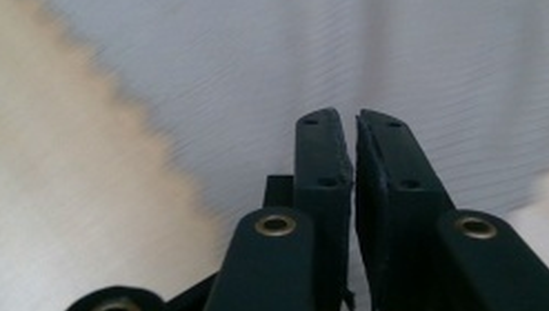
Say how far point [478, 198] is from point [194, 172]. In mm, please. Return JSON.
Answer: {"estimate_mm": 70}
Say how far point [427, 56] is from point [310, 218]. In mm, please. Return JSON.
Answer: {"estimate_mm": 85}
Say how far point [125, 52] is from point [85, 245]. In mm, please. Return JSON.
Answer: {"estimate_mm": 57}
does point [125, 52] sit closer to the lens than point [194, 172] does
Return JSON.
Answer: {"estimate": false}
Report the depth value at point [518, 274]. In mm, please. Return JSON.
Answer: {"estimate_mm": 59}
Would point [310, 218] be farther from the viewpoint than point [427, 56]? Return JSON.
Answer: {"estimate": false}
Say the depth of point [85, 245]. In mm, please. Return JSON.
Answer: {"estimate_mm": 126}
